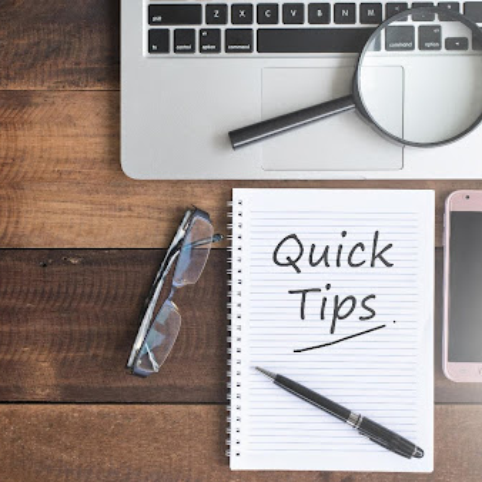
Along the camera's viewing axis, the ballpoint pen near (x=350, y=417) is 83.7 cm out.
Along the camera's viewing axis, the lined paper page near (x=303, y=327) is 84.5 cm out.
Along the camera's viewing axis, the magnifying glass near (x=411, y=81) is 81.7 cm out.
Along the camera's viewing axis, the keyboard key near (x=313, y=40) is 82.1 cm out.
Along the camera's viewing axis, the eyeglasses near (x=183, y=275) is 84.8 cm out.
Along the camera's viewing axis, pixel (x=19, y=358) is 86.0 cm out.
